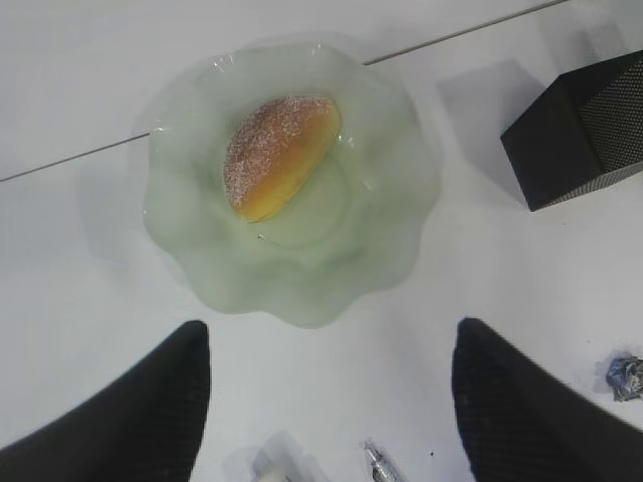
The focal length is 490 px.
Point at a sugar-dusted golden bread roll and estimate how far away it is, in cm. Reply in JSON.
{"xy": [279, 145], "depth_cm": 35.9}
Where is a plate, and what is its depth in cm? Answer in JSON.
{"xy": [343, 241], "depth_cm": 40.9}
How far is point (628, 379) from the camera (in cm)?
37.8
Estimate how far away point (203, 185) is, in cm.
40.3
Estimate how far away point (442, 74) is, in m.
0.44
